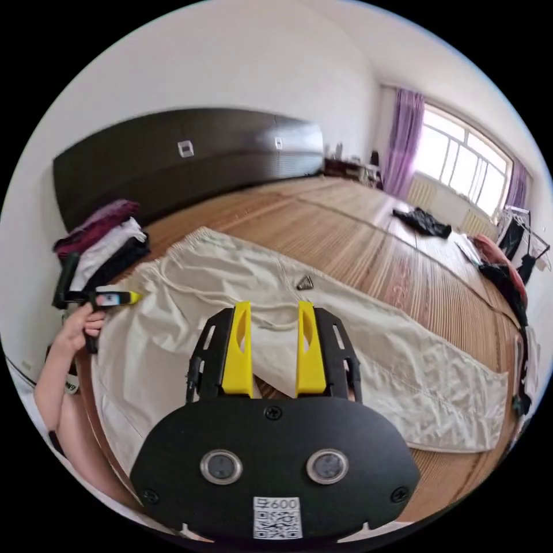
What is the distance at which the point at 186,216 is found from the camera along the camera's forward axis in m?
0.70

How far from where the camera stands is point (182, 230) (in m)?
0.58

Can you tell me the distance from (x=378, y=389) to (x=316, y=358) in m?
0.22

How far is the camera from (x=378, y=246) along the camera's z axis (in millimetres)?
477

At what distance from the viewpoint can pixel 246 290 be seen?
0.32 meters

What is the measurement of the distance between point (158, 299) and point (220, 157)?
941 millimetres

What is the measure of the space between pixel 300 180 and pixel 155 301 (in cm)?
136.1

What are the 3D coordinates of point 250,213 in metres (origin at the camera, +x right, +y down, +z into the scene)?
(-0.102, -0.290, 0.633)

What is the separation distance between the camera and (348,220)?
60.6cm

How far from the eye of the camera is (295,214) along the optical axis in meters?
0.62

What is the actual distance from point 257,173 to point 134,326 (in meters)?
1.18

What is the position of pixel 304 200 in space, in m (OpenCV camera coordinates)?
(0.148, -0.423, 0.755)

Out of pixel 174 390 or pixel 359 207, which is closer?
pixel 174 390

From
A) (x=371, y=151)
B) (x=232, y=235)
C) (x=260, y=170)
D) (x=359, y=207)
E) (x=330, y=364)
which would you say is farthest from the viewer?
(x=371, y=151)

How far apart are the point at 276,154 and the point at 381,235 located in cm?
104.0

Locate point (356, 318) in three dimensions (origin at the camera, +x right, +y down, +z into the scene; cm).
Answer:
(15.4, 6.7, 27.9)

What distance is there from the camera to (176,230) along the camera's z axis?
0.59 metres

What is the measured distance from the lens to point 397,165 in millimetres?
2064

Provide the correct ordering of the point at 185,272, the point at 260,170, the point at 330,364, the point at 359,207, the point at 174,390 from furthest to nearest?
the point at 260,170, the point at 359,207, the point at 185,272, the point at 174,390, the point at 330,364

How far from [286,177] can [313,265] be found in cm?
117.7

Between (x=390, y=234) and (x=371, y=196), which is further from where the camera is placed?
(x=371, y=196)

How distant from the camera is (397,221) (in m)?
0.66

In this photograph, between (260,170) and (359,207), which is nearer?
(359,207)
